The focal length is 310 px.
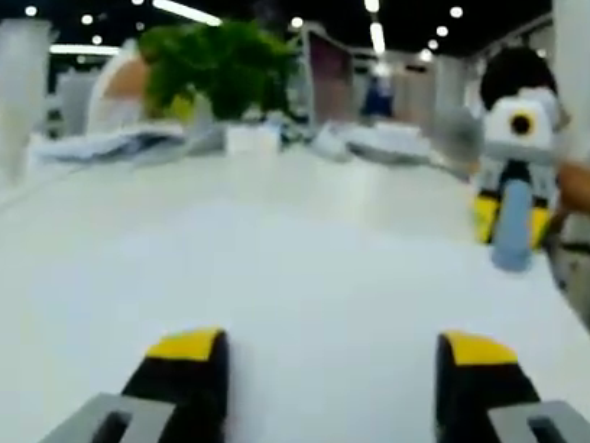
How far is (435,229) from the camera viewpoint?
0.249 meters

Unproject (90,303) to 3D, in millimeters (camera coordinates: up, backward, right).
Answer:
(-47, -142, -116)

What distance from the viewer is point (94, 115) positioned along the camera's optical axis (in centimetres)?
110.7

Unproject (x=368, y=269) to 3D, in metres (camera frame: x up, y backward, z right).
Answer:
(-0.031, -0.190, 0.045)

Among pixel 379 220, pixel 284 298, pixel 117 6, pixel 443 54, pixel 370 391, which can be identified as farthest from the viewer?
pixel 443 54

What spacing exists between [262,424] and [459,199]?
0.329 metres

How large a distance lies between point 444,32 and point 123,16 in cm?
605.7

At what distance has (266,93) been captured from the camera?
590 millimetres

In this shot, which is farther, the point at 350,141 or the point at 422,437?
the point at 350,141

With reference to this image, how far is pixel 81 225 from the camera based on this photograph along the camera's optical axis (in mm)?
233

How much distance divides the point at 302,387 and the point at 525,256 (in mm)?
164

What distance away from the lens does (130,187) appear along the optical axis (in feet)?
1.117

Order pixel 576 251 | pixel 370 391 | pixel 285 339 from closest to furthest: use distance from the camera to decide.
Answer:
pixel 370 391, pixel 285 339, pixel 576 251

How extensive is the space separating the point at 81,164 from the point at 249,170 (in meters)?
0.334

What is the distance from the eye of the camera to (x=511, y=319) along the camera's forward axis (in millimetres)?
131

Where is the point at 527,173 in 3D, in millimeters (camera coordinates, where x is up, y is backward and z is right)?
(46, -249, 236)

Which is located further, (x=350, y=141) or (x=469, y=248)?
(x=350, y=141)

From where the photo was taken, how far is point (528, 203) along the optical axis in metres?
0.168

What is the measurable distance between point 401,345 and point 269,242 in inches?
4.91

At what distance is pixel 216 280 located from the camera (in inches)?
6.93

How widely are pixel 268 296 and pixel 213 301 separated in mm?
30

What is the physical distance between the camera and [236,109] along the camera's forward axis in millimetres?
531

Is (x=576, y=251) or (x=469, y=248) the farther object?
(x=576, y=251)
